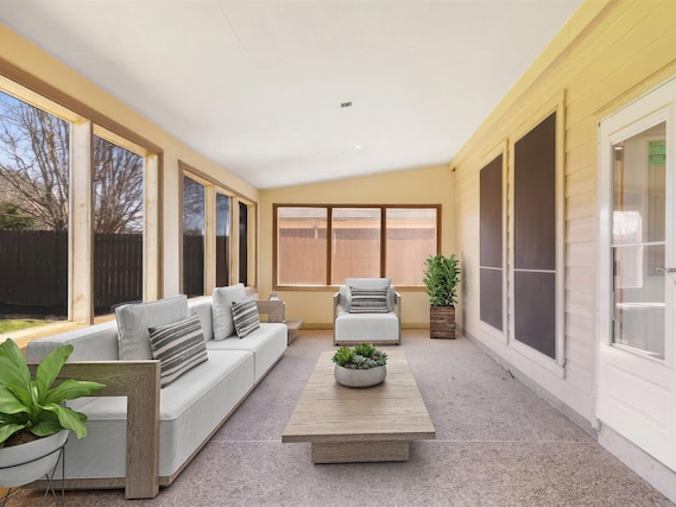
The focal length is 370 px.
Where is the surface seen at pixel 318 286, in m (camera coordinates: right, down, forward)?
(-0.33, 0.60, 6.57)

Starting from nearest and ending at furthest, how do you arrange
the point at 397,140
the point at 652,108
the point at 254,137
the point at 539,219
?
the point at 652,108, the point at 539,219, the point at 254,137, the point at 397,140

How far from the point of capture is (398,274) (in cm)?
652

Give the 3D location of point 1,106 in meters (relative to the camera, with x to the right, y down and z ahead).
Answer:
(-1.90, -0.83, 2.17)

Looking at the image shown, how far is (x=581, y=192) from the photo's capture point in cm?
266

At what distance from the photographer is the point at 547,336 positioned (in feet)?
10.2

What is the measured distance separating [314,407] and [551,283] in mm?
2232

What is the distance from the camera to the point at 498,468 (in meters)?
2.10

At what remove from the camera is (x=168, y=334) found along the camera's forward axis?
259 cm

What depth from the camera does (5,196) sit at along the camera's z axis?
7.19 feet

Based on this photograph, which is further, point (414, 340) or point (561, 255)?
point (414, 340)

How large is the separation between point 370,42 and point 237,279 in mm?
4075

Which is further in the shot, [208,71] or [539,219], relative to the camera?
[539,219]

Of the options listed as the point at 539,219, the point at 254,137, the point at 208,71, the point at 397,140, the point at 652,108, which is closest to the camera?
the point at 652,108

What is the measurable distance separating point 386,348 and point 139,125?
379cm

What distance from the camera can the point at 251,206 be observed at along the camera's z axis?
653 centimetres

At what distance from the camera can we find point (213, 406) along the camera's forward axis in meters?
2.47

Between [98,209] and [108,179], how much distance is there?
0.30 meters

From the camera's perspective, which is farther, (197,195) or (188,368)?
(197,195)

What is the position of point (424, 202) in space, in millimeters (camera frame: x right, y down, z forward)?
(1552, -906, 6456)

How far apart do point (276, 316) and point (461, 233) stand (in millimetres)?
3305

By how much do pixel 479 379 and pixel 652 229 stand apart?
87.8 inches

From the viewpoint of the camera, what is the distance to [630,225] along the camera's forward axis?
2161 mm
